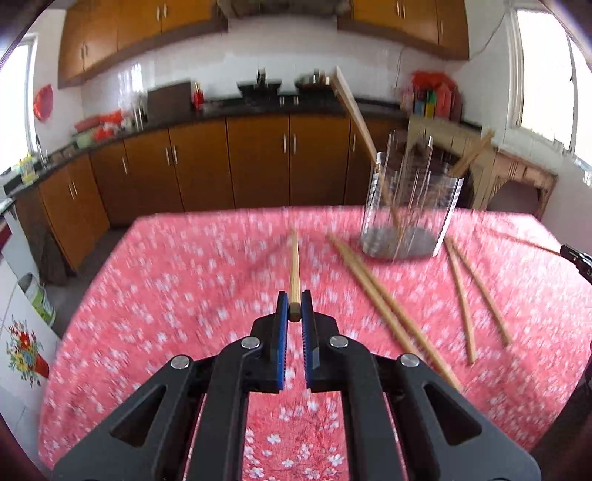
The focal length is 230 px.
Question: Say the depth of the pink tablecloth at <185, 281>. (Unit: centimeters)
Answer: Roughly 28 cm

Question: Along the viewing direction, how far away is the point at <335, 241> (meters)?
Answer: Roughly 0.35 m

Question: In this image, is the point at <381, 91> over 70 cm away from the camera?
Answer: Yes

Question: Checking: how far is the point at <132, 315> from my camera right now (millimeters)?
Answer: Roughly 222 mm

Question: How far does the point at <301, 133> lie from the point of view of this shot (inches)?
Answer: Roughly 50 in

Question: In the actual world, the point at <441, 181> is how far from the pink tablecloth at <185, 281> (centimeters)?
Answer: Roughly 38 cm

